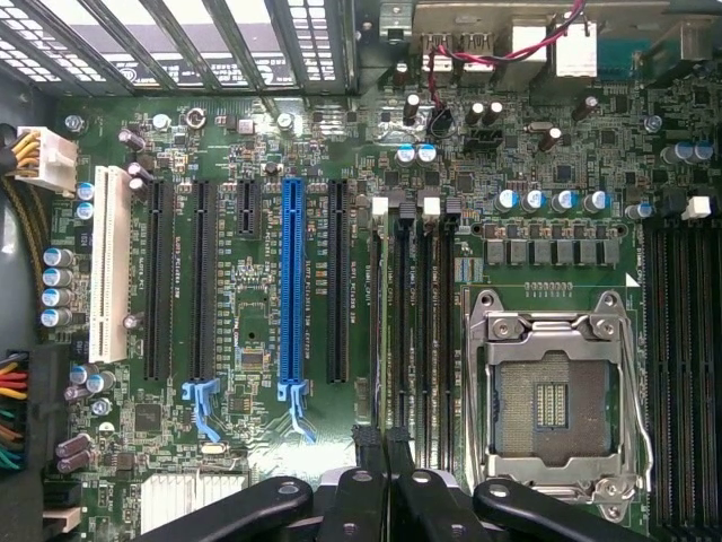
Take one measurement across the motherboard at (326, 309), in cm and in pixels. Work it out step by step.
Physical span ≈ 27.4 cm
Edge pixels: (54, 314), (648, 304)
Apparent span = √((648 − 54)² + (314 − 304)²) = 594 px
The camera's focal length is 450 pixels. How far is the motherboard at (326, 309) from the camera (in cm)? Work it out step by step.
Depth = focal length × physical span / apparent span = 450 × 27.4 / 594 = 20.8 cm
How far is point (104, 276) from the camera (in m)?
0.196
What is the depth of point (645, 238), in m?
0.205
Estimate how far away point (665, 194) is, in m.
0.205
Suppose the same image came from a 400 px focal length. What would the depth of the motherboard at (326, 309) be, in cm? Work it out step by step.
Depth = focal length × physical span / apparent span = 400 × 27.4 / 594 = 18.5 cm
